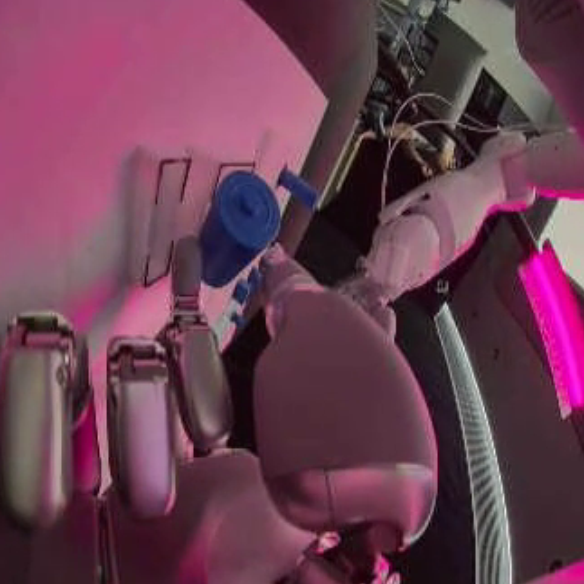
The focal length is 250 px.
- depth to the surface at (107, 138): 2.5 inches.
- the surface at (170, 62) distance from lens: 2.9 inches.
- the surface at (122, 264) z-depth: 3.9 inches.
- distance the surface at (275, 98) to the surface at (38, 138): 6.4 inches.
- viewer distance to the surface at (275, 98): 6.5 inches.
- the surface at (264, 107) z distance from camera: 6.2 inches.
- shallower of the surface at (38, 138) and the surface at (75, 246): The surface at (38, 138).
